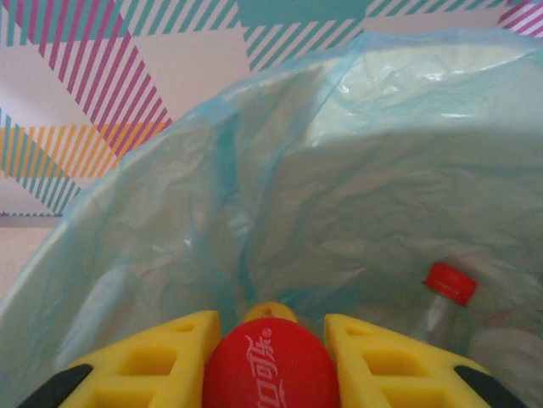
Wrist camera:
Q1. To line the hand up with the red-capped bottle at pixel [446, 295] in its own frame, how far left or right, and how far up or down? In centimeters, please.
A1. Right: 11.9cm and down: 8.0cm

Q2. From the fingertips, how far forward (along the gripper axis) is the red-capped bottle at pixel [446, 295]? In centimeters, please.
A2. 10.6cm

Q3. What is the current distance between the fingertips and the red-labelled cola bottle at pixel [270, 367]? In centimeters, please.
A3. 2.3cm

